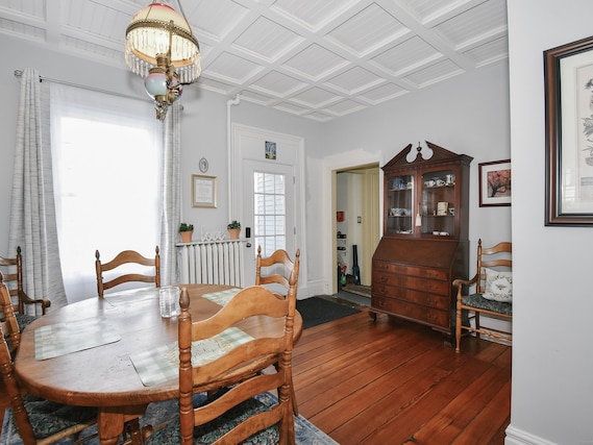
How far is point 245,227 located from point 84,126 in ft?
6.78

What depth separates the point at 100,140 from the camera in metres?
2.75

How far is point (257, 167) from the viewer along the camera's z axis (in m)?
4.04

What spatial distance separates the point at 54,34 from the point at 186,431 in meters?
3.17

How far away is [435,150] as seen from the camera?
333cm

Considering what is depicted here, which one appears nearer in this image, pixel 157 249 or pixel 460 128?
pixel 157 249

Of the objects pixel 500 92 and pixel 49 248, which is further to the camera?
pixel 500 92

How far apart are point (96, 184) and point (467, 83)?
4.04 meters

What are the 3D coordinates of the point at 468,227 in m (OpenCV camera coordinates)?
(1.90, 0.06, 3.31)

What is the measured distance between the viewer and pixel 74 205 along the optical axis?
2607 millimetres

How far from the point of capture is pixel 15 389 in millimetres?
1024

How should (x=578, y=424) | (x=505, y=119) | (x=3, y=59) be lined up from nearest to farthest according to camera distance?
(x=578, y=424) < (x=3, y=59) < (x=505, y=119)

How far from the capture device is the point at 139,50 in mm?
1700

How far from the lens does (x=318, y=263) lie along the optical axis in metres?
4.78

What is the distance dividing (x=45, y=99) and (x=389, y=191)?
3706mm

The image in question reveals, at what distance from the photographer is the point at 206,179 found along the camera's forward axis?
350cm

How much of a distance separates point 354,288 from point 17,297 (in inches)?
181

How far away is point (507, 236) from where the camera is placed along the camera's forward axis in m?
3.05

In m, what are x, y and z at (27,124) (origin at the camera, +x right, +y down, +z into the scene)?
(-2.26, -0.82, 2.31)

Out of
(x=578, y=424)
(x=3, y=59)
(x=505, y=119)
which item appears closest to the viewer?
(x=578, y=424)

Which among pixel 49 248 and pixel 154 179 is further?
pixel 154 179

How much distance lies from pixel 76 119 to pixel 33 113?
1.07ft

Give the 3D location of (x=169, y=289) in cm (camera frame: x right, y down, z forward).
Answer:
(-74, 39, 164)
